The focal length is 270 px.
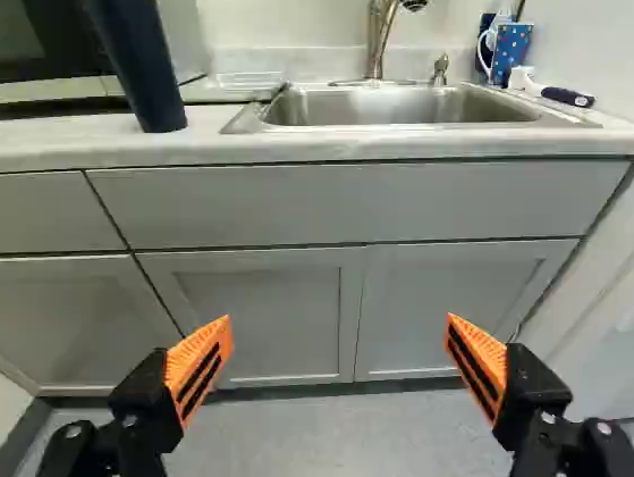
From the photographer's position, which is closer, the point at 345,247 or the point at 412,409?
the point at 345,247

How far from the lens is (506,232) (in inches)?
20.37

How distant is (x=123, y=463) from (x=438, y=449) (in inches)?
39.35

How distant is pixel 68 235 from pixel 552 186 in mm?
891

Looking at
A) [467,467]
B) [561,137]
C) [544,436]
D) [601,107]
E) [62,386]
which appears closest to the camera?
[544,436]

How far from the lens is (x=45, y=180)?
18.27 inches

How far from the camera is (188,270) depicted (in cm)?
57.3

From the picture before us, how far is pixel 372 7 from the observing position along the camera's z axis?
0.745 m

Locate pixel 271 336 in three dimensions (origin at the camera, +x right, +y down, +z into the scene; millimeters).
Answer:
(-116, 252, 680)

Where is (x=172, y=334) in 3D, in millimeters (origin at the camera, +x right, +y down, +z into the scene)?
(-353, 238, 669)

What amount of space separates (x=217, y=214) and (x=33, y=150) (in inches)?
10.88

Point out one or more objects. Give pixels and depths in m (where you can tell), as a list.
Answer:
- sink (405, 108): 0.820 m
- shallow transparent tray (248, 81)
- desk (304, 149): 0.432 m
- faucet (379, 36): 0.742 m
- dark blue cup (138, 64): 0.409 m
- blue dotted cup (513, 52): 0.723 m

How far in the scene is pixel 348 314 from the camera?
2.101ft

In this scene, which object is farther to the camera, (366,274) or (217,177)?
(366,274)

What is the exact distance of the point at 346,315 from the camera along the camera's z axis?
2.108 ft

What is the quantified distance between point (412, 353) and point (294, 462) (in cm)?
50.1

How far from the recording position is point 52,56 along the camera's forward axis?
538mm

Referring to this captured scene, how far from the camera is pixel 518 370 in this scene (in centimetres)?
10.7
